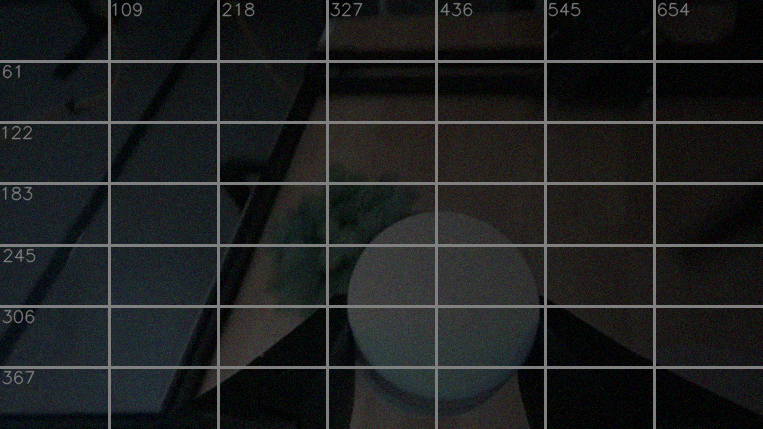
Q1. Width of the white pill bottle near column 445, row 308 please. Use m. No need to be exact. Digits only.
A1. 0.03

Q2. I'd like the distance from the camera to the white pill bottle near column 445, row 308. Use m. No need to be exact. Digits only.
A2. 0.09

